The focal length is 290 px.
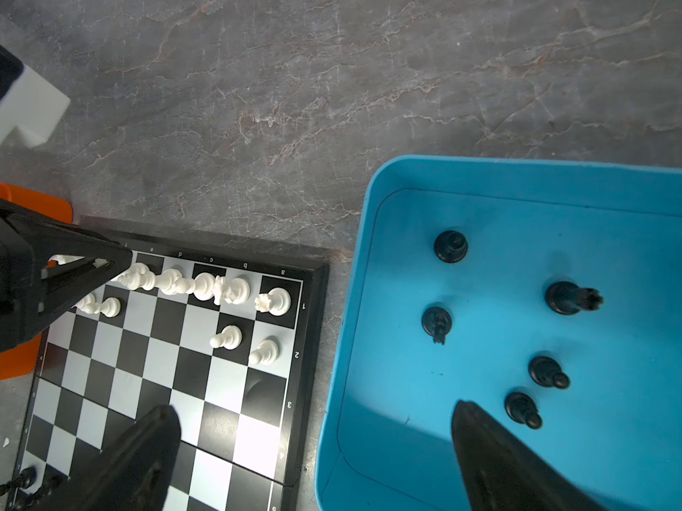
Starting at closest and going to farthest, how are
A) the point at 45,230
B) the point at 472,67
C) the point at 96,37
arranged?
1. the point at 45,230
2. the point at 472,67
3. the point at 96,37

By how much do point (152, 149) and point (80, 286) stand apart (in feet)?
0.49

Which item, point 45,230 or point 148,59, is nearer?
point 45,230

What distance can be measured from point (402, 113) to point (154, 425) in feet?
0.72

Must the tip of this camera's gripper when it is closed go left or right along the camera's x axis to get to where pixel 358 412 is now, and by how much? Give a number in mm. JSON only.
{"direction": "right", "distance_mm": 21}

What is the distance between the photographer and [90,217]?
0.907 feet

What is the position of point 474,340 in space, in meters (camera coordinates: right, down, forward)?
(0.081, 0.049, 0.187)

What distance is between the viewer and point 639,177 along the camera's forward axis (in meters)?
0.14

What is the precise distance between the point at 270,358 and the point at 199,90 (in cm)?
24.0

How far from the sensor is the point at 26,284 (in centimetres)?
12.5

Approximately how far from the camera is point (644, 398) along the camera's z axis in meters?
0.17

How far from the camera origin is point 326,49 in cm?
23.4

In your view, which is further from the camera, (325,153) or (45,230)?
(325,153)

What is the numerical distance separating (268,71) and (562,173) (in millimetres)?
226

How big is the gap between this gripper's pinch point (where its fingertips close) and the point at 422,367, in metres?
0.12

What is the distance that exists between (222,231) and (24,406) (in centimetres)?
28.7

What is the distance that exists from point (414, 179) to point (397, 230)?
0.04 m

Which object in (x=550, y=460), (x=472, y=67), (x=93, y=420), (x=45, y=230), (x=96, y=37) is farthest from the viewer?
(x=96, y=37)

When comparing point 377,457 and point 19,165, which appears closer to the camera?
point 377,457

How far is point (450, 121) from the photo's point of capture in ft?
0.68

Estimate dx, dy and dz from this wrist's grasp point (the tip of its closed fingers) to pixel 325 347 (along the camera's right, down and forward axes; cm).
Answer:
(-0.2, 1.2, 11.3)

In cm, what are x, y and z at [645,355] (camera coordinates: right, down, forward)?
(16.0, 5.0, 16.9)

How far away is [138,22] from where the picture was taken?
0.29m

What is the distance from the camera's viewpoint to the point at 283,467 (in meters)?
0.19

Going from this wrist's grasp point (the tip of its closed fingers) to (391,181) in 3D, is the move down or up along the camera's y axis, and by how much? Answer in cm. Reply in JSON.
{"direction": "up", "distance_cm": 9.3}

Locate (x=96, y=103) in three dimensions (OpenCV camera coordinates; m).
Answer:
(-0.272, -0.158, 0.292)

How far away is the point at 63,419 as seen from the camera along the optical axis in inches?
9.31
